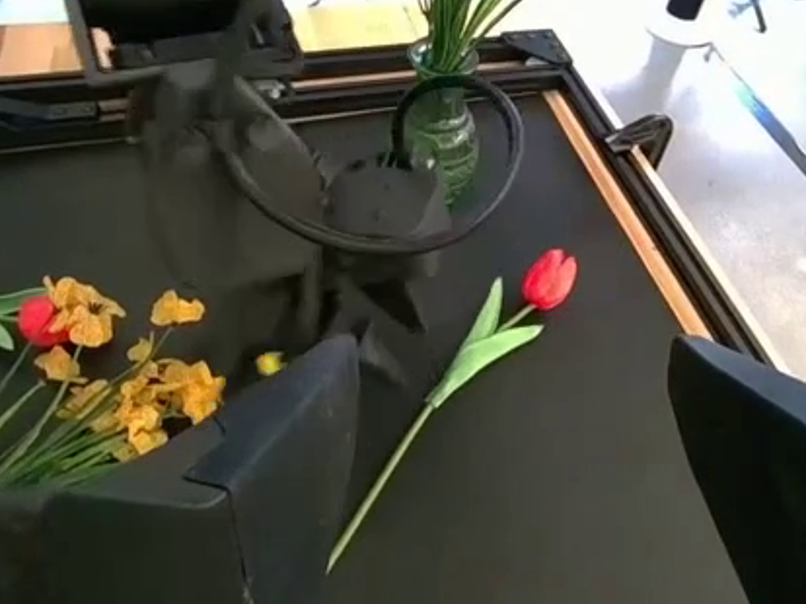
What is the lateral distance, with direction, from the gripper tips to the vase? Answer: Left by 3.5 centimetres
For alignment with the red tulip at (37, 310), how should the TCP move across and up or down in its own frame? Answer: Left by 28.2 centimetres; down by 11.6 centimetres
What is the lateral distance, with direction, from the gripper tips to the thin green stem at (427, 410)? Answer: Left by 4.0 centimetres
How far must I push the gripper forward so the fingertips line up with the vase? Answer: 38.5 centimetres
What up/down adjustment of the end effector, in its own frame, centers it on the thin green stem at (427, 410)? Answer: Down by 18.6 centimetres
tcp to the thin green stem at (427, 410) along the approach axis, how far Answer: 25.4 centimetres
